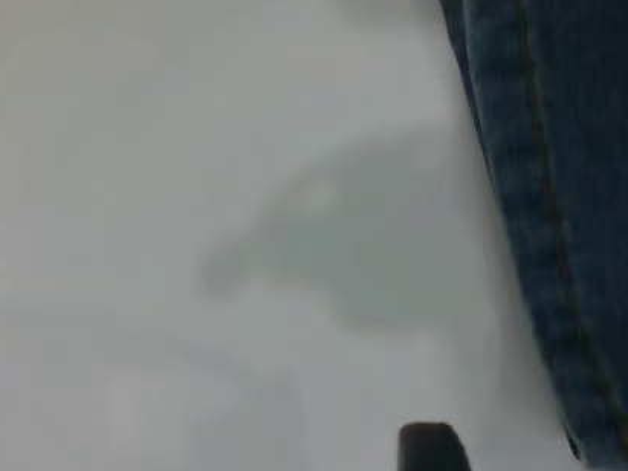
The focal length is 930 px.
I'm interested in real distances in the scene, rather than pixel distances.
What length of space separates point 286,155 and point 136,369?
86mm

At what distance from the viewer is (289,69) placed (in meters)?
0.292

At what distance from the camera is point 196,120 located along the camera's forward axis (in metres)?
0.297

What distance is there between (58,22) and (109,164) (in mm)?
47

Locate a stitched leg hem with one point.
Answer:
(549,271)

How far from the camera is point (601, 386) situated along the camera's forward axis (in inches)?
11.07

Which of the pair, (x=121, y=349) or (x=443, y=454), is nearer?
(x=443, y=454)

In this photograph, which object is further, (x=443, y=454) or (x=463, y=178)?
(x=463, y=178)

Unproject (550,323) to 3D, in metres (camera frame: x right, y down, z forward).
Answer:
(0.072, 0.027, 0.284)

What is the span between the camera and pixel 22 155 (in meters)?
0.305

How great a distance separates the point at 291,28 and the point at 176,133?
0.159ft

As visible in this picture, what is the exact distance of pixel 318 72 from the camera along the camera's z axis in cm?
29.0

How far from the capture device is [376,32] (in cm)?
28.7

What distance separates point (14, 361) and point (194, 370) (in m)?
0.062

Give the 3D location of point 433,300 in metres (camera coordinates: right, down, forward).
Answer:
(0.037, 0.020, 0.291)

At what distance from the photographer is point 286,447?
0.988 feet

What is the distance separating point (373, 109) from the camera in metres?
0.289
